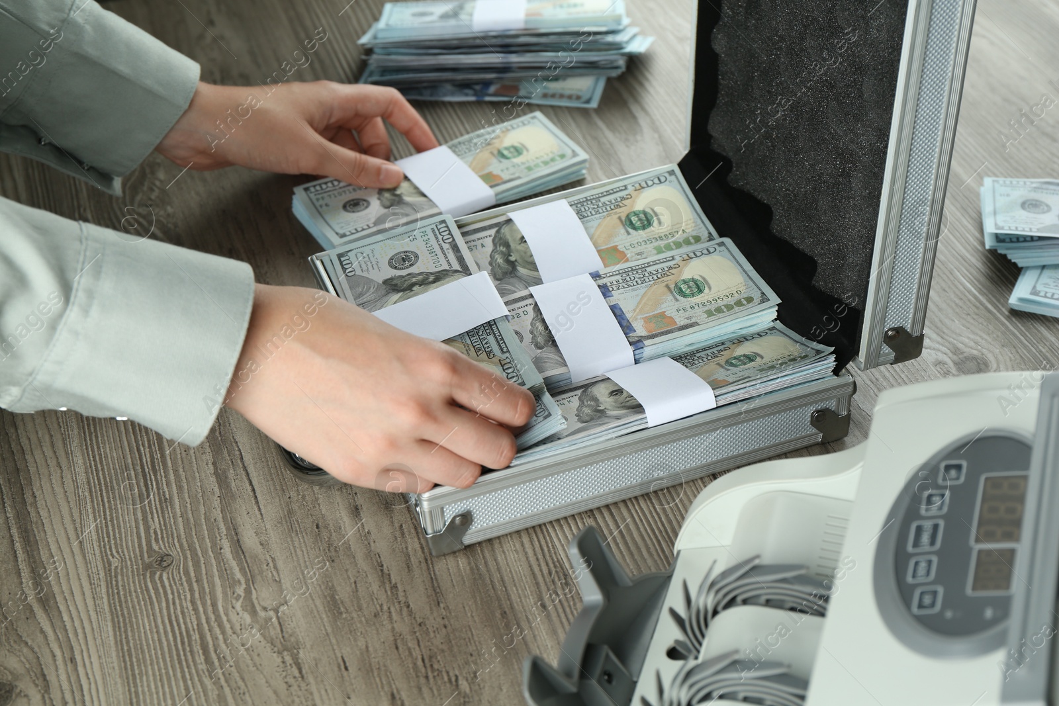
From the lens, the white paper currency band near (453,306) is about 62.0 cm away.
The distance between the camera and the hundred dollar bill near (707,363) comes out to 59.3 cm.
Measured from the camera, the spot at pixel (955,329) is 63.7 cm away.
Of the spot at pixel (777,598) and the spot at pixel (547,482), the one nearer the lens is the spot at pixel (777,598).
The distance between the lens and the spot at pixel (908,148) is 51.8 cm.
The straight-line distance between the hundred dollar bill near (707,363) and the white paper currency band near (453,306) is 12.4 cm.
